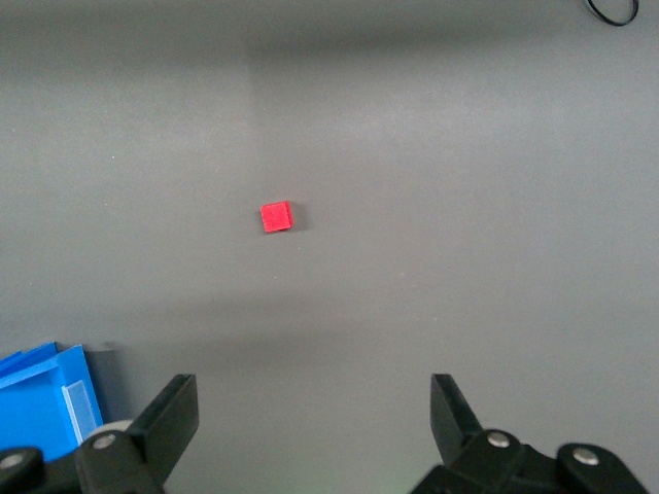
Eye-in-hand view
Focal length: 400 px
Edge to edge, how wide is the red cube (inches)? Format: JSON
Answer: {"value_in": 1.6}
